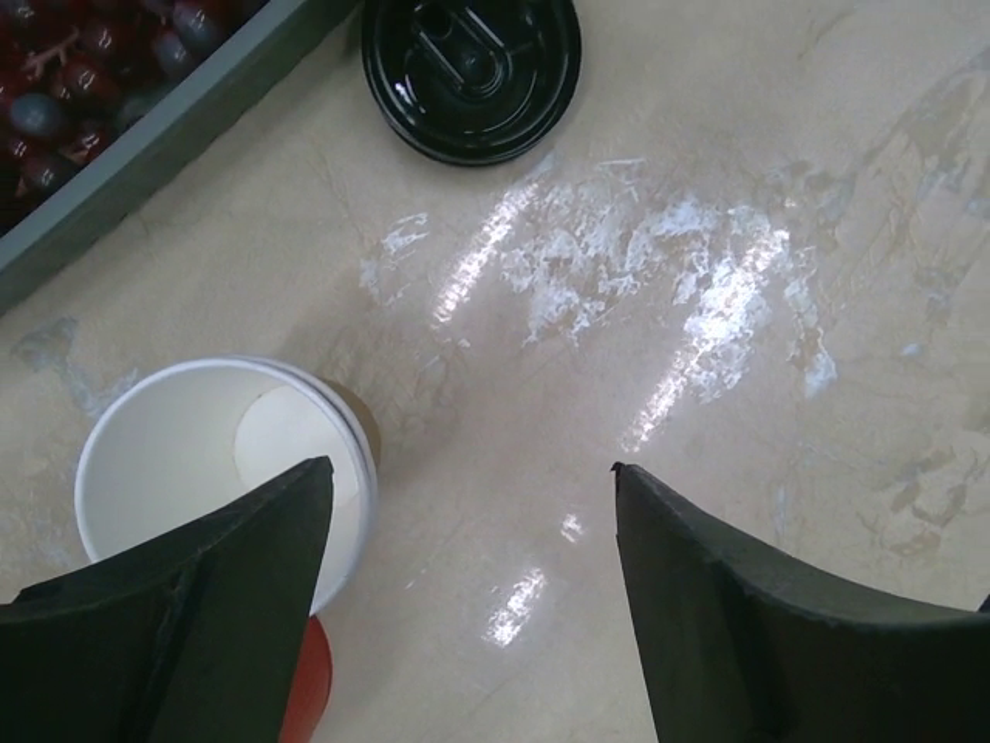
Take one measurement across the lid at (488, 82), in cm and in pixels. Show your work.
Actual span: about 8.5 cm
Endpoints: (368, 82), (576, 82)
Apparent span = 576 - 368 = 208 px
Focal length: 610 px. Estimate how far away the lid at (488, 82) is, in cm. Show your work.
Distance = focal length * actual span / apparent span = 610 * 8.5 / 208 = 24.9 cm
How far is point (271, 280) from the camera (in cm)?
28.2
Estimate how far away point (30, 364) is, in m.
0.280
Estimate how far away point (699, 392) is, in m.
0.293
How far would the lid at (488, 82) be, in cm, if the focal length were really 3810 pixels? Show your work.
Distance = focal length * actual span / apparent span = 3810 * 8.5 / 208 = 155.7 cm
